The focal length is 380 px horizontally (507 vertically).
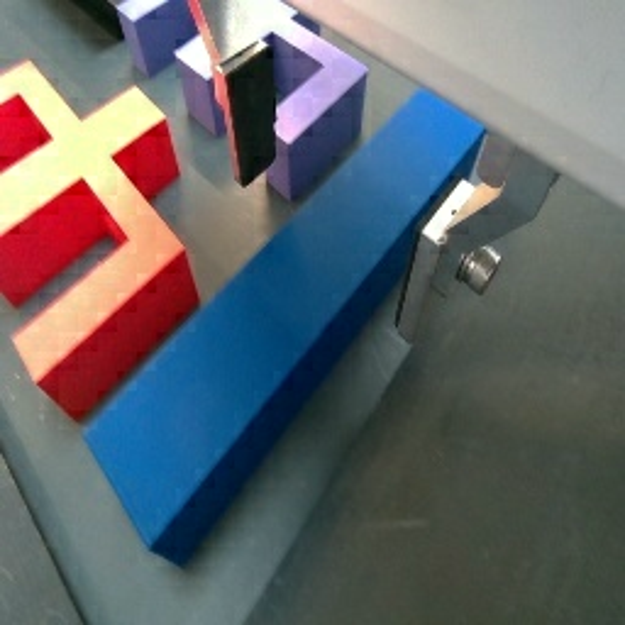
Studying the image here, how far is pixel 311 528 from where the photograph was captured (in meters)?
0.13

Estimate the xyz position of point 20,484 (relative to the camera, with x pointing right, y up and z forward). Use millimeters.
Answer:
(-114, -52, 151)

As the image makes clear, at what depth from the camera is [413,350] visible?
16.5 cm

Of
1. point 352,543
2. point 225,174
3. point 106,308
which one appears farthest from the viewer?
point 225,174

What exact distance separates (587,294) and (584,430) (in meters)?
0.04

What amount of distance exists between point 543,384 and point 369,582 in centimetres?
6.6

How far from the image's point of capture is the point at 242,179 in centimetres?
17.6

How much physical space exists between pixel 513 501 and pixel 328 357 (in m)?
0.08

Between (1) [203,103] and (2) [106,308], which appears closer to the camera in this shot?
(2) [106,308]

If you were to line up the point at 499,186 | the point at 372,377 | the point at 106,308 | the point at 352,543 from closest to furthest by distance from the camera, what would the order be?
the point at 499,186
the point at 352,543
the point at 106,308
the point at 372,377

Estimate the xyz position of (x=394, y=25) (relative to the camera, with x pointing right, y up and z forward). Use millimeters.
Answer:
(15, 38, 66)

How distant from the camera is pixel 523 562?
0.277ft

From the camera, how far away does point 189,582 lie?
137 millimetres

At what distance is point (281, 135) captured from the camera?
0.630 ft

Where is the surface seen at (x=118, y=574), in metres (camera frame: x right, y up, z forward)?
(-0.069, -0.072, 0.138)

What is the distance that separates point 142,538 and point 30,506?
0.07m

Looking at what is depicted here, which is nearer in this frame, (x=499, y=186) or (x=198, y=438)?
(x=499, y=186)

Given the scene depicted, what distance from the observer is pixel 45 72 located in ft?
0.88

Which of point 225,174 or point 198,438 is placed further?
point 225,174

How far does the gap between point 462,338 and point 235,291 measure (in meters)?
0.09

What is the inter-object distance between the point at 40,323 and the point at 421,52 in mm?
153

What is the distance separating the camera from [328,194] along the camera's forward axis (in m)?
0.17

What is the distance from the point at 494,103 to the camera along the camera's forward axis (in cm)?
6.1
